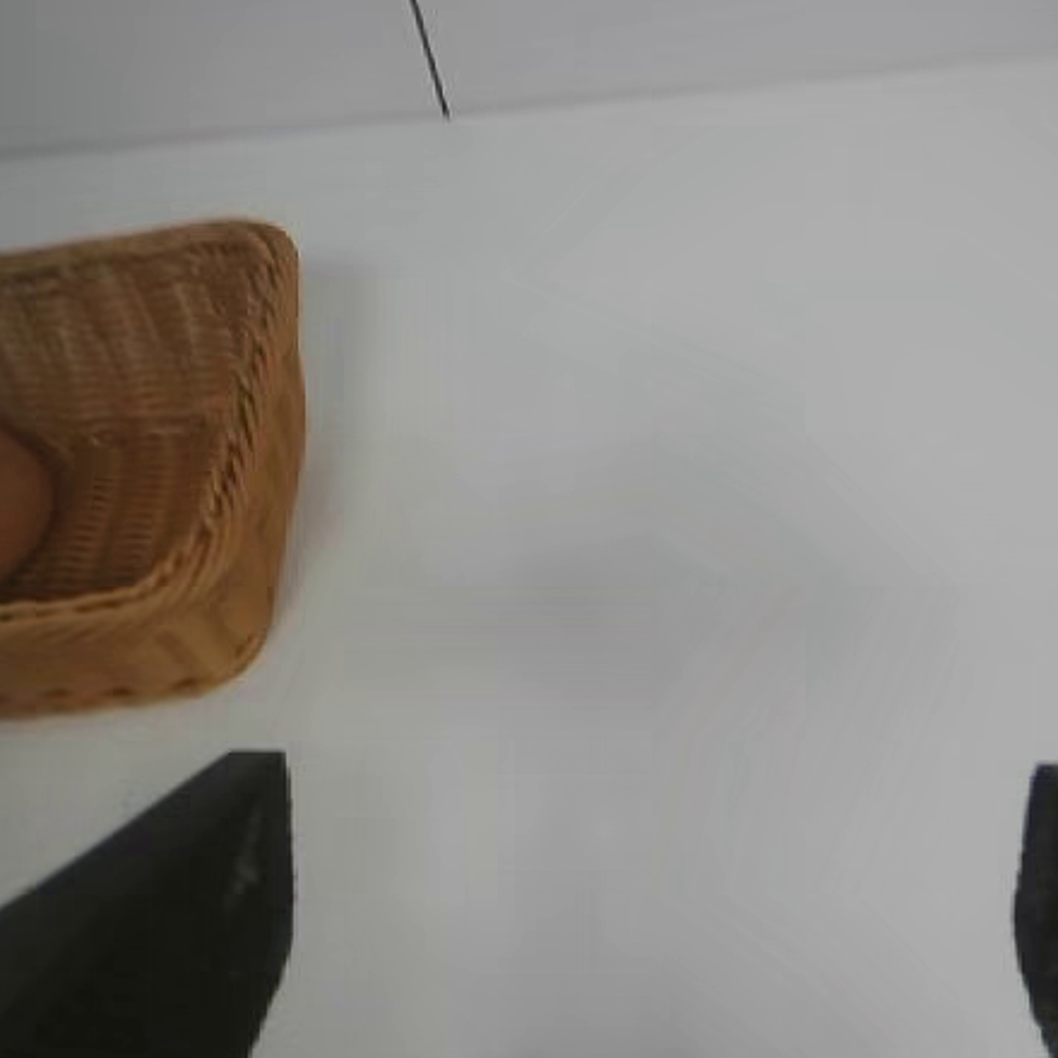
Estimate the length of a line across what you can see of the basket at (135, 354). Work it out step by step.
Real size ≈ 18.0 cm
Edge pixels: (92, 241), (92, 705)
Size in the image = 705 − 241 = 464 px
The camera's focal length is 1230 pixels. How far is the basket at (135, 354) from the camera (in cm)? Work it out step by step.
Distance = focal length × real size / size in the image = 1230 × 18.0 / 464 = 47.7 cm
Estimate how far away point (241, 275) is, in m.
0.478
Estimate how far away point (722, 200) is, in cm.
61.8
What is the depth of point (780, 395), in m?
0.515
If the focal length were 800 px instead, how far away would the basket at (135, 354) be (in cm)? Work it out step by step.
Distance = focal length × real size / size in the image = 800 × 18.0 / 464 = 31.0 cm
